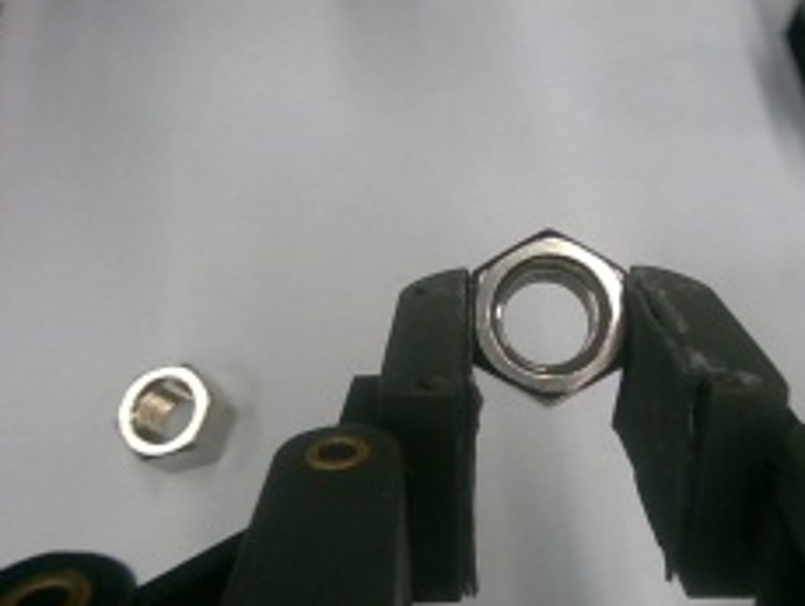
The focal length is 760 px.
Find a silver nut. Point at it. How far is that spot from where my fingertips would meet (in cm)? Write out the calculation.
Where the fingertips would meet: pixel (555, 415), depth ≈ 11.2 cm
Silver nut: pixel (544, 260), depth ≈ 9.2 cm
Ahead = object depth - fingertip depth = 9.2 - 11.2 = -2.0 cm
Right of the fingertips ≈ -0.3 cm
Down from the fingertips ≈ -2.0 cm
Total distance = √(ahead² + right² + down²) = √((-2.0)² + (-0.3)² + (-2.0)²) = 2.8 cm
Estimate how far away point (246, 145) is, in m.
0.20
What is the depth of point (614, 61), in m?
0.20
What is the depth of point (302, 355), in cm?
17.9
